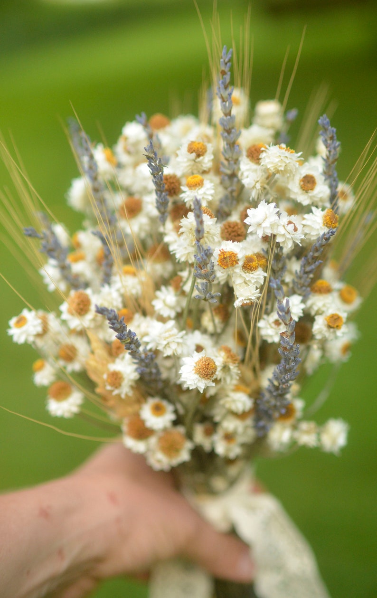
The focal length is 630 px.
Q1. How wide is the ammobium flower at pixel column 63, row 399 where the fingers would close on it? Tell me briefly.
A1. Best guess: 0.7 inches.

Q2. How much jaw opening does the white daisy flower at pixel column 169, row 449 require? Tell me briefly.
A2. roughly 0.8 inches

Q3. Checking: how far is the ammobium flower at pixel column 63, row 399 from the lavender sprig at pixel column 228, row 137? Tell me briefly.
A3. The distance is about 5.5 inches.

